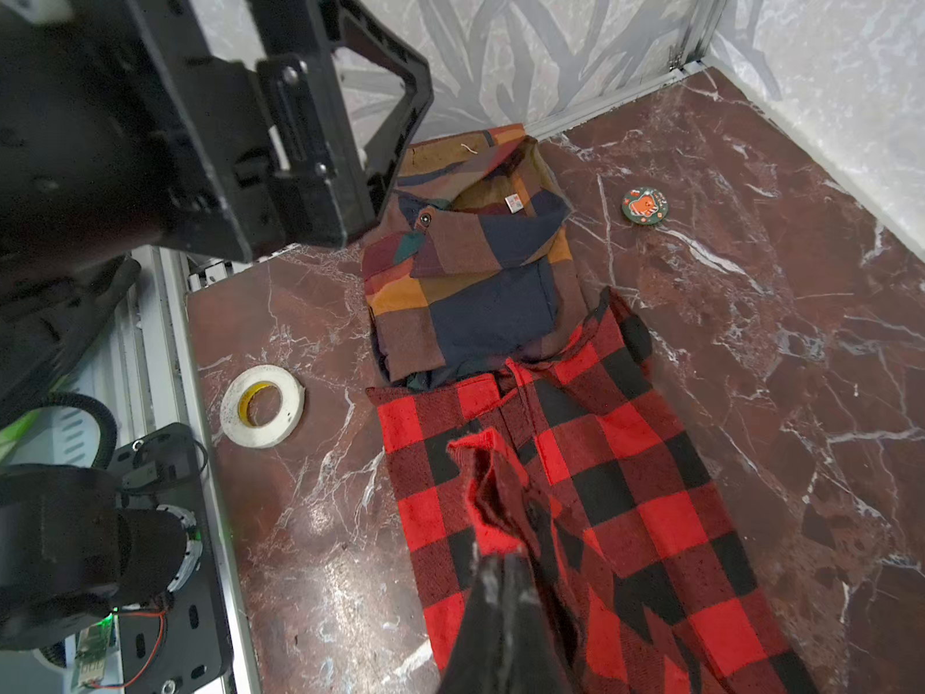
<question>Do you think the adjoining brown-orange-navy plaid shirt near 473,295 is too wide for the gripper fingers if they open to 20 inches? Answer yes or no.</question>
<answer>no</answer>
<question>Determine whether the adjoining brown-orange-navy plaid shirt near 473,295 is down or up from the red-and-black check cloth shirt near 558,439 in the image.</question>
<answer>up</answer>
